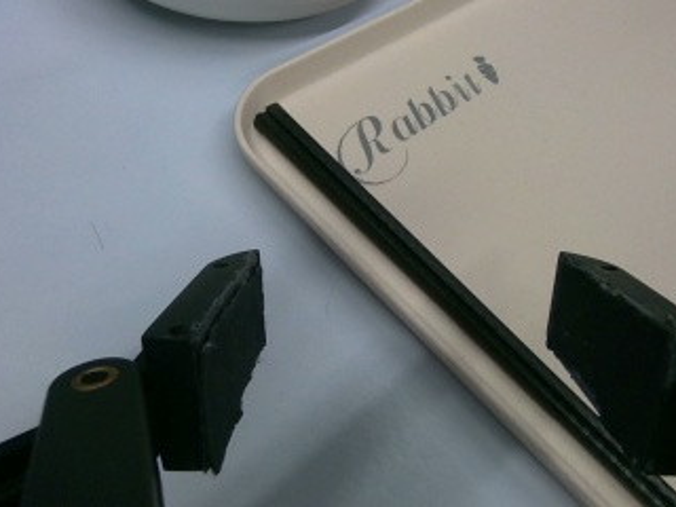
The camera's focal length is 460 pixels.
Seen from the camera, the chopsticks at column 396, row 227 lies at a depth of 17 centimetres.
Measured from the camera, the closer of point column 127, row 214 and point column 108, row 393 is point column 108, row 393.
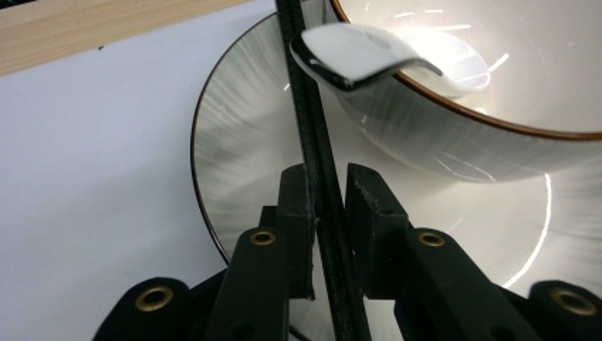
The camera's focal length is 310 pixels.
Seen from the camera, the spoon handle at column 355, row 57 lies at a depth of 6 centimetres.
Measured from the camera, the closer of point column 51, row 320 and point column 438, row 19 is point column 51, row 320.
